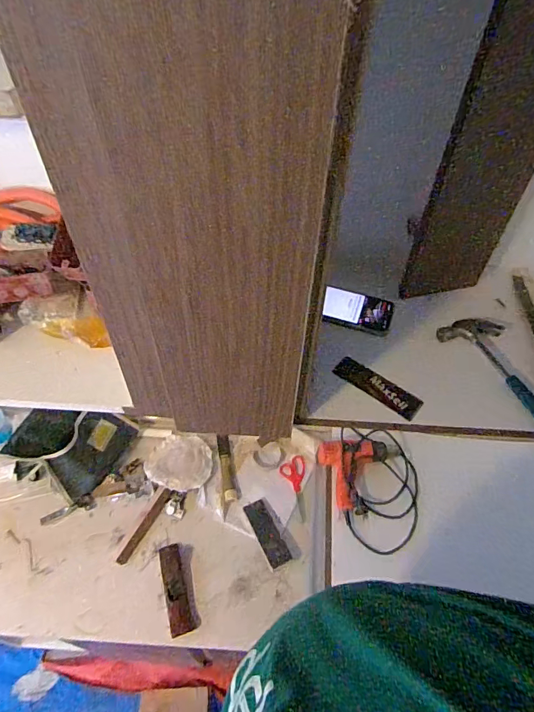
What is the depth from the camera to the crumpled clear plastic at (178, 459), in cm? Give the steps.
Opposite edges: (144, 463), (213, 463)
Real size parallel to the image plane ~ 19.2 cm
Size in the image = 213 - 144 = 69 px
Focal length ~ 430 px
Distance = focal length * real size / size in the image = 430 * 19.2 / 69 = 119.7 cm
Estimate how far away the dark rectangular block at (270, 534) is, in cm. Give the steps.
Opposite edges: (252, 502), (283, 565)
Real size parallel to the image plane ~ 17.3 cm
Size in the image = sqrt((283 - 252)**2 + (565 - 502)**2) = 70 px
Distance = focal length * real size / size in the image = 430 * 17.3 / 70 = 106.3 cm
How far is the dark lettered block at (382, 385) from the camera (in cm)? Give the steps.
Opposite edges: (338, 362), (418, 412)
Real size parallel to the image plane ~ 13.9 cm
Size in the image = sqrt((418 - 338)**2 + (412 - 362)**2) = 94 px
Distance = focal length * real size / size in the image = 430 * 13.9 / 94 = 63.6 cm
